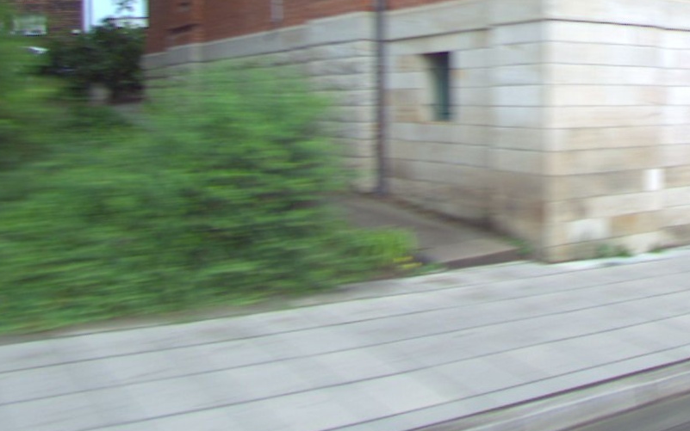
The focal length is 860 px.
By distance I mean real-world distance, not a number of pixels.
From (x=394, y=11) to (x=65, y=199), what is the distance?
4.91 m

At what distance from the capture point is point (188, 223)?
647 centimetres

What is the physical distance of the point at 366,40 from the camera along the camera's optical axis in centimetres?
1039

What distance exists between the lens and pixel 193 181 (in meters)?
6.30

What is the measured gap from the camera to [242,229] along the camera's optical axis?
6.69 metres

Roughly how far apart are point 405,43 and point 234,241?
4.13m

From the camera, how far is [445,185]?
9.43m

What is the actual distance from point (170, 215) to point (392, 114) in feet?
14.7

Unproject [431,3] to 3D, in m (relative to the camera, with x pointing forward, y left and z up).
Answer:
(9.44, -0.95, 2.28)

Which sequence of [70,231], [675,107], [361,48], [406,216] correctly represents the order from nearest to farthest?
1. [70,231]
2. [675,107]
3. [406,216]
4. [361,48]

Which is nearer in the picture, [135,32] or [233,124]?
[233,124]

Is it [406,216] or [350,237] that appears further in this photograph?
[406,216]

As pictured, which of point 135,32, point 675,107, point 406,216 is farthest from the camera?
point 135,32

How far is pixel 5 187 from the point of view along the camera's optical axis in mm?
6492

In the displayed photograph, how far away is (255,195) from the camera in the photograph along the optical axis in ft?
21.6

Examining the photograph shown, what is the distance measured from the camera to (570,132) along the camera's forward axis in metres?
7.67

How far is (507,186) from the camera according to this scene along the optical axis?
8.22 meters

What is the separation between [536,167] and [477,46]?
1.60 meters

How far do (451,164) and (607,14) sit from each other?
242cm

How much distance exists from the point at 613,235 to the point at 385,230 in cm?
223

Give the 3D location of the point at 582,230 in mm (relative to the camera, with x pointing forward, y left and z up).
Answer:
(7863, -2219, -160)

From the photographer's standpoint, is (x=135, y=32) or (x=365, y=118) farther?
(x=135, y=32)

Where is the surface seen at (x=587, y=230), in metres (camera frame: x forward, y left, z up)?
(7.89, -2.27, -0.16)
